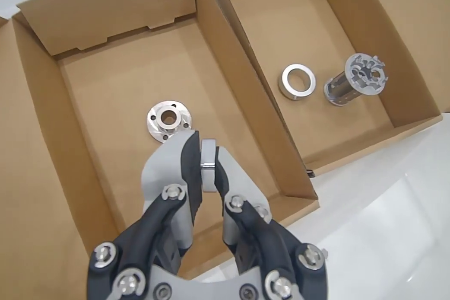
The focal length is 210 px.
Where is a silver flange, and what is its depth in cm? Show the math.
Pixel: (169, 122)
Endpoints: (147, 129), (187, 109)
Apparent size = √((187 - 147)² + (129 - 109)²) = 45 px
Actual size ≈ 5.7 cm
Distance from the camera = focal length · actual size / apparent size = 210 · 5.7 / 45 = 26.6 cm
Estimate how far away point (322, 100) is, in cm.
29.9
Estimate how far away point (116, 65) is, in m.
0.270
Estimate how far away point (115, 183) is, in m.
0.245
